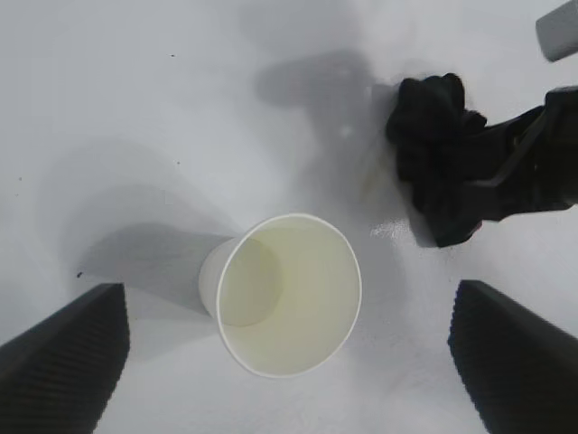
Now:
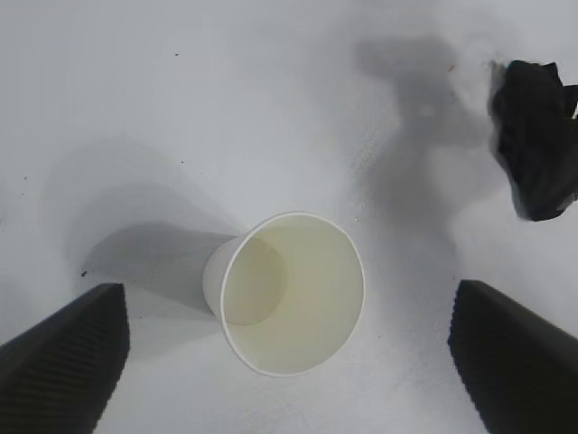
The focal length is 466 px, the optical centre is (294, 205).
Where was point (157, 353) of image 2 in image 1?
[153, 355]
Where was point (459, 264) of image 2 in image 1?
[453, 265]
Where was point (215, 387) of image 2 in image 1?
[211, 388]
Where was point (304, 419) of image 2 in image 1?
[301, 420]
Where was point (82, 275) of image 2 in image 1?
[77, 276]
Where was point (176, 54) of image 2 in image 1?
[173, 56]
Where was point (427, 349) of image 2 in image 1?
[422, 350]
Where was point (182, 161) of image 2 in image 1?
[179, 162]
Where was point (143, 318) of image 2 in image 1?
[139, 320]
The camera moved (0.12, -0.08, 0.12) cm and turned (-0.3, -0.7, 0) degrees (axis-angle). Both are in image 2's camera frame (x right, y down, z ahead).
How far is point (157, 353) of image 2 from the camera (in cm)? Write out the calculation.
Same point in image 1: (153, 355)
Lens distortion: small
With the camera's turn undone = (153, 355) rotated by (0.3, 0.7, 0) degrees = (159, 352)
Disparity in x = 159 − 157 = 2 px, too small to triangulate
Depth ≈ 25.4 cm
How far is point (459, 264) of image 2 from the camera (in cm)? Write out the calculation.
Same point in image 1: (453, 265)
Lens distortion: small
With the camera's turn undone = (453, 265) rotated by (0.3, 0.7, 0) degrees = (459, 263)
Disparity in y = 263 − 264 = -1 px, too small to triangulate
Depth ≈ 34.8 cm
